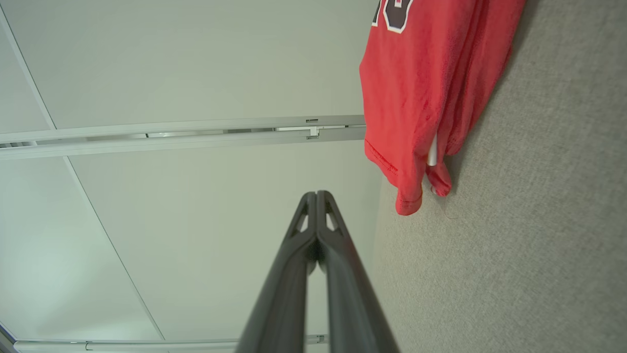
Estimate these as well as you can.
Q1. From this vantage point, how far off is the garment near <426, 82> (m)?
A1. 0.17 m.

Q2. Please tell me the depth of pixel <513, 102> as seen from the camera. In m, please.
A2. 0.15 m.

Q3. Where along the depth axis is pixel <566, 209>, counting from the camera (m)?
A3. 0.12 m.

